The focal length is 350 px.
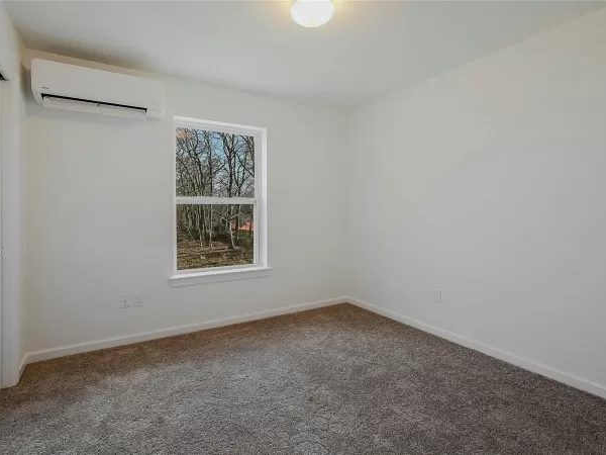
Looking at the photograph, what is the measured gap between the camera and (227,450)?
1669 mm

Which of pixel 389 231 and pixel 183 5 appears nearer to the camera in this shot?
pixel 183 5

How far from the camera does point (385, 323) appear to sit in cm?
361

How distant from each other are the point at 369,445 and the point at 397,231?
228cm

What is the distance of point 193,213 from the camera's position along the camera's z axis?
3379mm

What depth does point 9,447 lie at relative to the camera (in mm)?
1605

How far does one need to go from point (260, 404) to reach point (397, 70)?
2.84 metres

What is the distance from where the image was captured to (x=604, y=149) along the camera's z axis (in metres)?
2.27

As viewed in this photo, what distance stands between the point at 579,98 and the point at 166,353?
3.45 m

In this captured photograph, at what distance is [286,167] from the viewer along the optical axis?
3773 mm

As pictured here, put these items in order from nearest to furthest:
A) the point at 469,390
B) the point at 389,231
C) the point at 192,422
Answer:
the point at 192,422, the point at 469,390, the point at 389,231

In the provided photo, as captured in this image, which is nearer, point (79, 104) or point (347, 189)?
point (79, 104)

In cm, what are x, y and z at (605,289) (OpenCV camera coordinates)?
(187, 39, 229)

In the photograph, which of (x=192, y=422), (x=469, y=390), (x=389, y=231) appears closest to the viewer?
(x=192, y=422)

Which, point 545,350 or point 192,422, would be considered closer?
point 192,422

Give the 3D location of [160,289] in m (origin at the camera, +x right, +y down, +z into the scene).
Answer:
(-1.30, 0.56, 3.06)

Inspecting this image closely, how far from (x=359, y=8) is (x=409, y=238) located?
7.02ft

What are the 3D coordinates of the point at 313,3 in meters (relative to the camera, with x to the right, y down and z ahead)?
(0.05, -1.24, 1.92)

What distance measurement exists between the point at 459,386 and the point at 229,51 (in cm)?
287

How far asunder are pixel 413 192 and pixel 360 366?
176 centimetres

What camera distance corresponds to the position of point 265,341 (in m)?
3.05

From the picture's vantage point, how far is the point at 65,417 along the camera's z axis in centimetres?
185

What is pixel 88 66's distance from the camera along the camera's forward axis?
268cm
